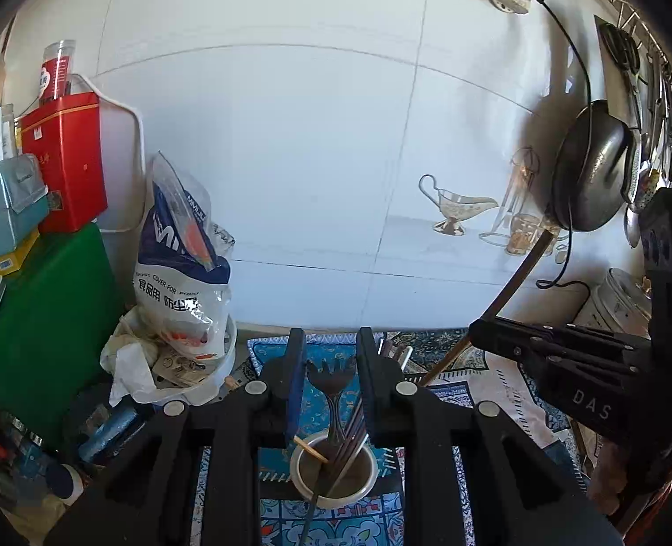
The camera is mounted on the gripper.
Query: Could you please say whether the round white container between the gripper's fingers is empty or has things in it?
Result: It has several utensils and sticks standing in it.
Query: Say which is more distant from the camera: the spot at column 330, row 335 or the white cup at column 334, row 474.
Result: The spot at column 330, row 335
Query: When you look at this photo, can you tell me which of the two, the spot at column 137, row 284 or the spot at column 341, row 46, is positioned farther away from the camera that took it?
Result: The spot at column 137, row 284
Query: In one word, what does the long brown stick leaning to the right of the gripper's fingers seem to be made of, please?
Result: Wood
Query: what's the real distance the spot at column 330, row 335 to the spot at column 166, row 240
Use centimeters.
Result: 30.1 cm
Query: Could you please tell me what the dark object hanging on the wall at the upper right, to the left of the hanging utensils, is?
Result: A dark pan
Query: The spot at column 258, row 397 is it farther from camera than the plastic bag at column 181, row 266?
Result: No
